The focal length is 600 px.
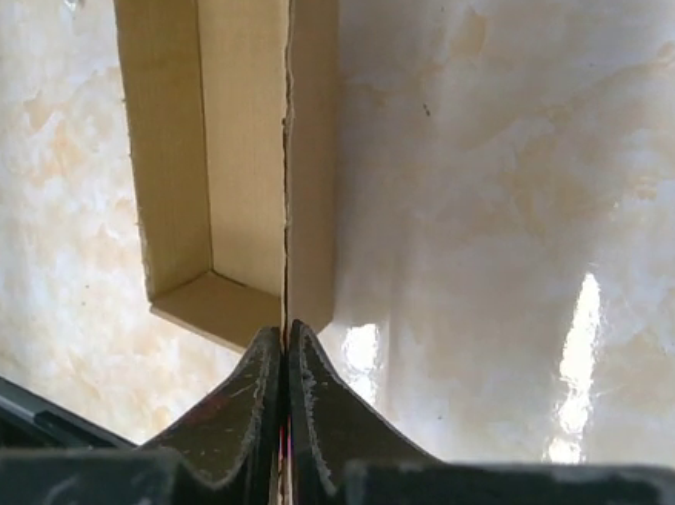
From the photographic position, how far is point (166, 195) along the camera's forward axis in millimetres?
316

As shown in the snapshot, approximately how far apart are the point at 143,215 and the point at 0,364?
34.3 cm

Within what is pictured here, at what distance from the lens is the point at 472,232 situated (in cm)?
28.2

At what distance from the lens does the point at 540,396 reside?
274 mm

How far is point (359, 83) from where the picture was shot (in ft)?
1.00

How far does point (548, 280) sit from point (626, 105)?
77 mm

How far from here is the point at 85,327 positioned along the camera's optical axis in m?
0.46

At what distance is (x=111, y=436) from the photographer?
0.46 m

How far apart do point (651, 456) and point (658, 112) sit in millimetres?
139

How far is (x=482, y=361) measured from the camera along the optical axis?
28.7cm

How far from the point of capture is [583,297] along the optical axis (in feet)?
0.85

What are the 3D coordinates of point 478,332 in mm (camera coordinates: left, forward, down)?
(-66, 286, 37)

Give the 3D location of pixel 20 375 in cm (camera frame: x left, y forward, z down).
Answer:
(28.5, 52.4, 11.1)

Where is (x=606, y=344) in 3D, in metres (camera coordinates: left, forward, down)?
(-0.112, 0.256, 0.038)

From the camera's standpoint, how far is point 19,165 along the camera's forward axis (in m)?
0.48

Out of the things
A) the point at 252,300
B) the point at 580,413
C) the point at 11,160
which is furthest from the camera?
the point at 11,160

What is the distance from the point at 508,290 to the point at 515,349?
27 millimetres

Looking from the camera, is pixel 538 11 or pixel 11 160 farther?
pixel 11 160

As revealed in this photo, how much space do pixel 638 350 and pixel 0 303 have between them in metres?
0.51

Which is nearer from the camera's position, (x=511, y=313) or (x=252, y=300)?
(x=511, y=313)

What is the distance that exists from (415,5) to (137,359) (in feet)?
0.99

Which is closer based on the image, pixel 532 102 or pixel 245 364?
pixel 245 364

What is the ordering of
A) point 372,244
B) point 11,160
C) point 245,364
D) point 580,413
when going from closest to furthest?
point 245,364 → point 580,413 → point 372,244 → point 11,160
